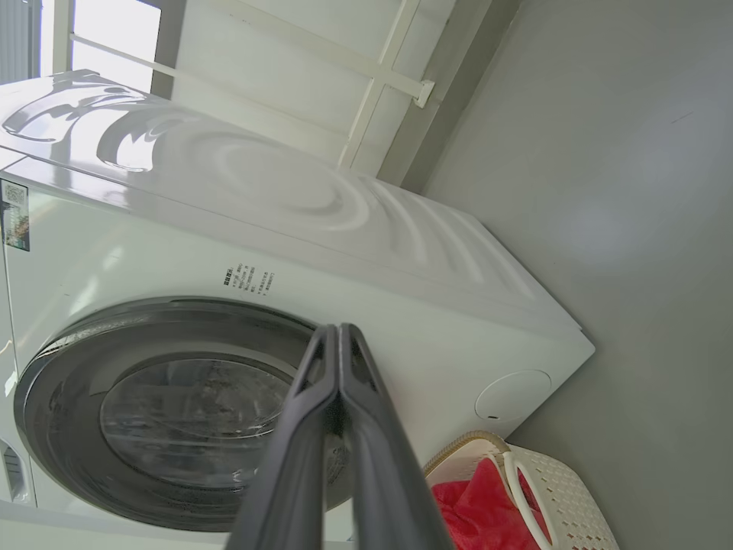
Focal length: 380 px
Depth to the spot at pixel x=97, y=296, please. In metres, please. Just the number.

0.349

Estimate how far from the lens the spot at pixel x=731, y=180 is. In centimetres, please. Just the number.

43.0

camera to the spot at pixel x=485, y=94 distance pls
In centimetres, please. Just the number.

94.9

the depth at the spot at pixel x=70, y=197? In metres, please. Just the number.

0.300

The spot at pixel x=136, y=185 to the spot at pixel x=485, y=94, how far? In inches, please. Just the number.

34.1

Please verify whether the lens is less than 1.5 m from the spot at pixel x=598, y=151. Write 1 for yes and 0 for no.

1

